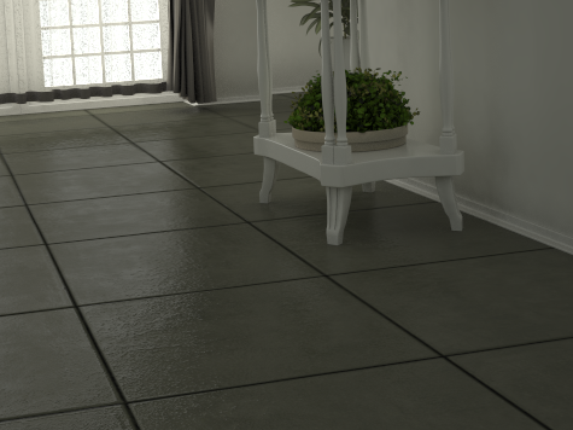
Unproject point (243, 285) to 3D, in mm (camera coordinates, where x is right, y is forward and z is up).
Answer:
(-101, 2477, -161)

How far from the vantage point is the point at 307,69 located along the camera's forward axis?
6606mm

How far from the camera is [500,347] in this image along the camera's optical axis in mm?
2037

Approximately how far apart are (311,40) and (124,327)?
15.1 ft

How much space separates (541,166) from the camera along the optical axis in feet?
9.13

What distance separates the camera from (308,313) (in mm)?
2264

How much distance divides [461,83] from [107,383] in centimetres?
162

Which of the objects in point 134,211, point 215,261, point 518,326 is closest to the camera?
point 518,326

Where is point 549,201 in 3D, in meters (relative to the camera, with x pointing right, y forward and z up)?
(0.66, 2.77, 0.04)

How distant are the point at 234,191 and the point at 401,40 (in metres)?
0.74

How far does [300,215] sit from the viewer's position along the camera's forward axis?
3174mm

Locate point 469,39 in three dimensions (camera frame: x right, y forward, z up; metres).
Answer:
(0.52, 3.04, 0.50)

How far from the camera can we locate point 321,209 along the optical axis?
324cm

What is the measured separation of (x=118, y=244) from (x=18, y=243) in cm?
30

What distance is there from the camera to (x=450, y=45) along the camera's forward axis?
9.34 feet

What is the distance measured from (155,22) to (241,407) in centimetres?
432

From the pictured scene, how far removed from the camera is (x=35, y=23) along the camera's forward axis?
222 inches

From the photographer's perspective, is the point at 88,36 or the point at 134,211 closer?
the point at 134,211

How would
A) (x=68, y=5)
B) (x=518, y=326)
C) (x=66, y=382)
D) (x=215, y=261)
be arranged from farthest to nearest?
(x=68, y=5) > (x=215, y=261) > (x=518, y=326) > (x=66, y=382)

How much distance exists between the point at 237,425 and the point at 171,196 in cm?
187

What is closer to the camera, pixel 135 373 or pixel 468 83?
pixel 135 373

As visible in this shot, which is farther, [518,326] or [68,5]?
[68,5]

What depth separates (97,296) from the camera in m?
2.43
